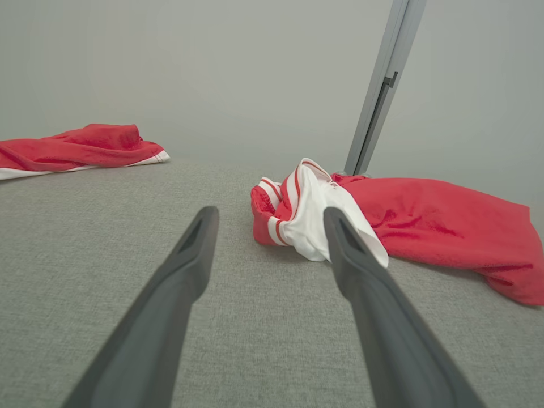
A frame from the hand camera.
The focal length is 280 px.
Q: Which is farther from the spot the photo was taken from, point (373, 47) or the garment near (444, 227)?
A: point (373, 47)
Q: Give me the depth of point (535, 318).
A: 9 in
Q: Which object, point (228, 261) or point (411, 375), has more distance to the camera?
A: point (228, 261)
